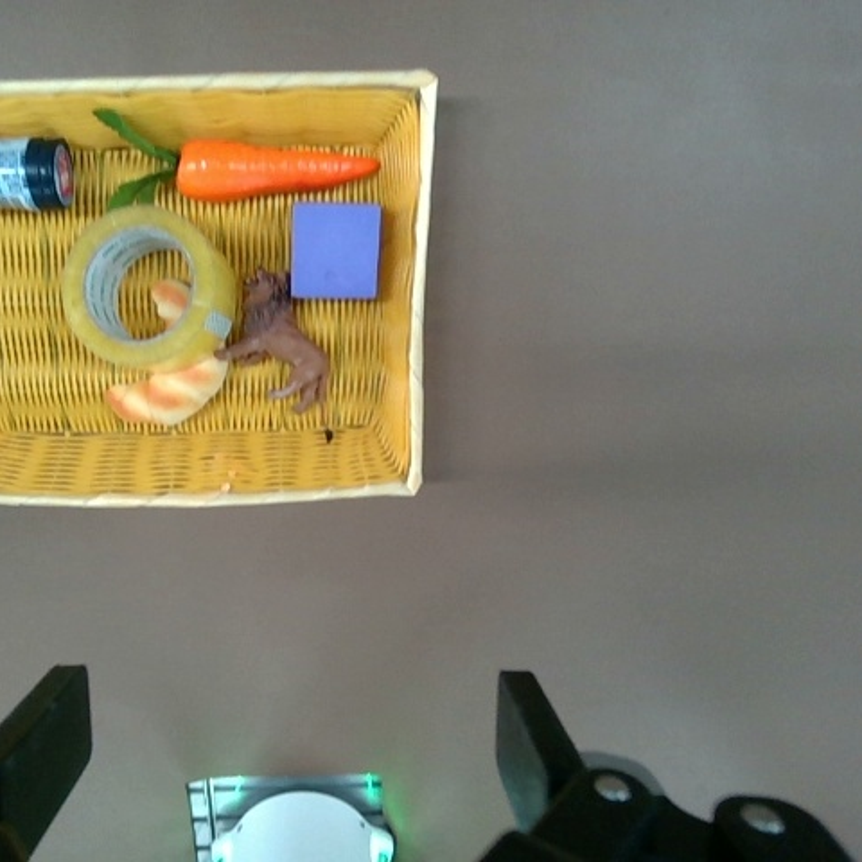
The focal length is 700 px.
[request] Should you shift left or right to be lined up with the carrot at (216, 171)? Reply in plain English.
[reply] Relative to my fingers, the carrot at (216, 171) is on my left.
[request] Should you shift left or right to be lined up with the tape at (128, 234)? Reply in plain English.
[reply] Relative to my fingers, the tape at (128, 234) is on my left.
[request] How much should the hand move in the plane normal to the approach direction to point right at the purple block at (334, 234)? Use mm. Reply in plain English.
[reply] The sideways and vertical offset from the gripper's axis to the purple block at (334, 234) is 7 mm to the right and 158 mm up.
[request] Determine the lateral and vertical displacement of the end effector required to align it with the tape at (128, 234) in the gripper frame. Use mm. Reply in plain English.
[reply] To line the gripper up with the tape at (128, 234) in its own frame, it should move 138 mm to the left and 161 mm up.
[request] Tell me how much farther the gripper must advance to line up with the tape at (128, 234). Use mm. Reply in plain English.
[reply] Along the tool axis, the tape at (128, 234) sits beyond the tool tip by 344 mm.
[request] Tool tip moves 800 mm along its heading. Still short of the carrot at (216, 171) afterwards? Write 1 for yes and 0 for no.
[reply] 0
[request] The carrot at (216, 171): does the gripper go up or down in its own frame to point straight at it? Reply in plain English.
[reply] In the gripper's own frame, the vertical direction toward the carrot at (216, 171) is up.
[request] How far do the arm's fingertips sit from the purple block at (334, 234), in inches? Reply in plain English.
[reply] The purple block at (334, 234) is located 14.4 in from the end effector's fingertips.
